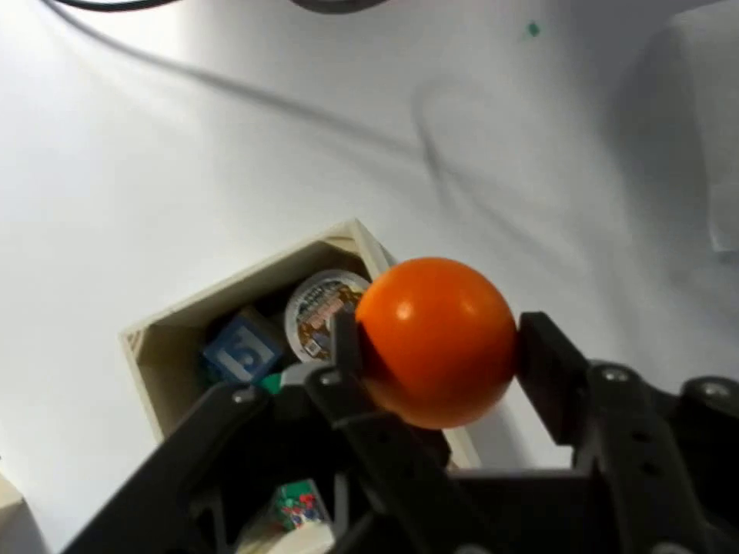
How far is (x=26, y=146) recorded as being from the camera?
0.367 meters

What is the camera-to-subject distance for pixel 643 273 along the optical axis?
287mm

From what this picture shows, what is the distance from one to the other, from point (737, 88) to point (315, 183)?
0.218 metres

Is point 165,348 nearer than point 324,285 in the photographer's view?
No

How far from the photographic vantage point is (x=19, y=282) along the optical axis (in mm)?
359

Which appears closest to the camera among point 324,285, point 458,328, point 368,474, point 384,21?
point 368,474

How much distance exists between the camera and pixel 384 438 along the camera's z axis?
0.097 metres

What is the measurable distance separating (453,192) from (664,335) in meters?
0.126

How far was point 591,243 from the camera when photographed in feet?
0.962

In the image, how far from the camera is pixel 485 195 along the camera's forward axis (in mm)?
306

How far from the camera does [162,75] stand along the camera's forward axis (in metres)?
0.352

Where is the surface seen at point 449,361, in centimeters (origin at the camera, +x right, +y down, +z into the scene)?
(2.1, 2.2, 14.9)

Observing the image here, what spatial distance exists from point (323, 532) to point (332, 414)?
0.606 ft

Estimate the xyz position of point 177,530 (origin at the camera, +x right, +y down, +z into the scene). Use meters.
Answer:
(-0.028, 0.038, 0.082)

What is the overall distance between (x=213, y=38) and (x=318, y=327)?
20.6cm

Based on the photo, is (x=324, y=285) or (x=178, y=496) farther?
(x=324, y=285)

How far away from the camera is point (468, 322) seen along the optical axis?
15.2 centimetres

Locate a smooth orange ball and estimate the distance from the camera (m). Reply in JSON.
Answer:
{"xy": [436, 342], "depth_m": 0.149}
